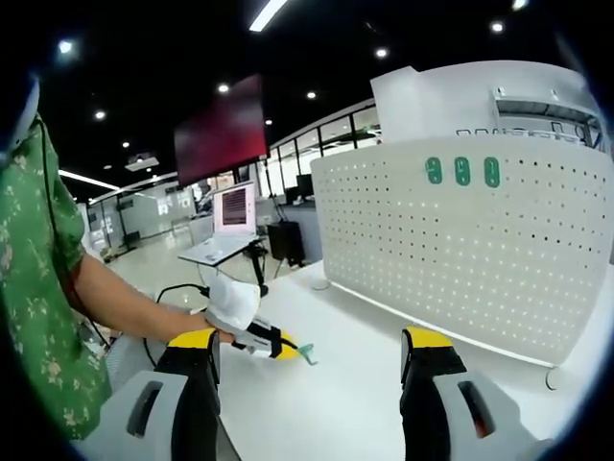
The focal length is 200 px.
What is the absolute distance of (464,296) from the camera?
276mm

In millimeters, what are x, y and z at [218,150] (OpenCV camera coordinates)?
(-374, -355, 709)

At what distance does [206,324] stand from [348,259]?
377 millimetres

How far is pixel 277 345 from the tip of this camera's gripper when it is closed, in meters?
0.23

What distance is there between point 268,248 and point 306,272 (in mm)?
3018

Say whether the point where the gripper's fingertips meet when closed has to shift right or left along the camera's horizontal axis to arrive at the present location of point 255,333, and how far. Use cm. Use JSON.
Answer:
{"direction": "left", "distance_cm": 10.2}

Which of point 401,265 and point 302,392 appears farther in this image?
point 401,265

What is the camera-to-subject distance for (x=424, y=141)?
0.891 ft

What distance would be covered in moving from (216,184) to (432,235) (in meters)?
5.04

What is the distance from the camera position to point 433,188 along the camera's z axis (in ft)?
0.95

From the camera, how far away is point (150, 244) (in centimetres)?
458.1

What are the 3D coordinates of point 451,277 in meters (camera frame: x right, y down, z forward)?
(0.253, 0.070, 0.296)

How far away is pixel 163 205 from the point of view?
4719 mm

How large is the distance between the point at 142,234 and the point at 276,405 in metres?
6.58

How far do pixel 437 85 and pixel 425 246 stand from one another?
279.3cm

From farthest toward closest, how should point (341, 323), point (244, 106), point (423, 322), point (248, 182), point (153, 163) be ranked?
point (153, 163) → point (248, 182) → point (244, 106) → point (341, 323) → point (423, 322)

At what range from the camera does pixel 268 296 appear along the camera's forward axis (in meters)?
0.59

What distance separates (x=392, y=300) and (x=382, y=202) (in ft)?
0.74

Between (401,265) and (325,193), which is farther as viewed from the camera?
(325,193)

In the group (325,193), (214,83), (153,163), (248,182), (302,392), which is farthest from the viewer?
(153,163)

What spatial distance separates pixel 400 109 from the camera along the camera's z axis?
2113mm

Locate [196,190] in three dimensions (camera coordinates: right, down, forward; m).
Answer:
(-3.009, -1.245, 4.645)

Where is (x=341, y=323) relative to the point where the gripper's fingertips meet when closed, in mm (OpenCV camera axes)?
(59, 141, 307)

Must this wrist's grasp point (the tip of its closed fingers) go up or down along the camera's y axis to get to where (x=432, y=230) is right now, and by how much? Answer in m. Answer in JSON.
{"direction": "up", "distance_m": 0.068}

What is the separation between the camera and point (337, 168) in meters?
0.46

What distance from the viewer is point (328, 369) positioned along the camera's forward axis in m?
0.31

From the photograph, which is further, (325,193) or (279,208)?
(279,208)
